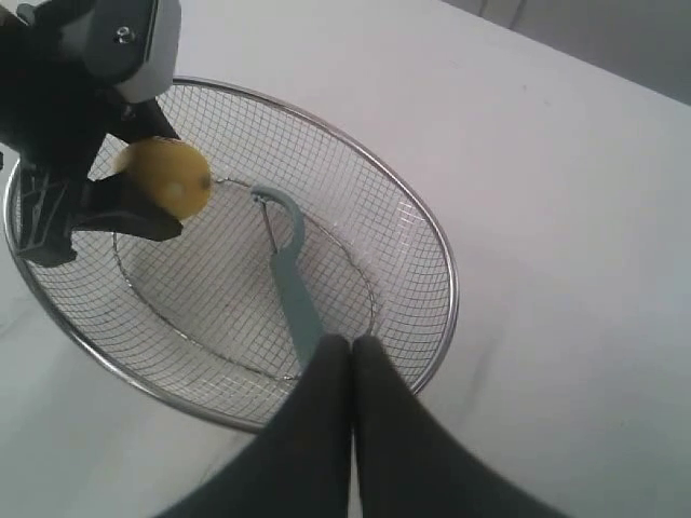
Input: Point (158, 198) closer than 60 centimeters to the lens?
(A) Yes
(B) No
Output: (A) Yes
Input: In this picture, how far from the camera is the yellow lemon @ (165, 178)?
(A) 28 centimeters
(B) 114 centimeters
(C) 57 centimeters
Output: (A) 28 centimeters
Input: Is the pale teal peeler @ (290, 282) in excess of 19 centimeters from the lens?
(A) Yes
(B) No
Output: (A) Yes
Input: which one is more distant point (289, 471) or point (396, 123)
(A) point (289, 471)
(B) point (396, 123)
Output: (B) point (396, 123)
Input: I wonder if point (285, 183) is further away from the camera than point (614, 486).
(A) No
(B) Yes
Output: (B) Yes
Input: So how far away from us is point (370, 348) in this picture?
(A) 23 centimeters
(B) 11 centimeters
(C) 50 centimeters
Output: (B) 11 centimeters
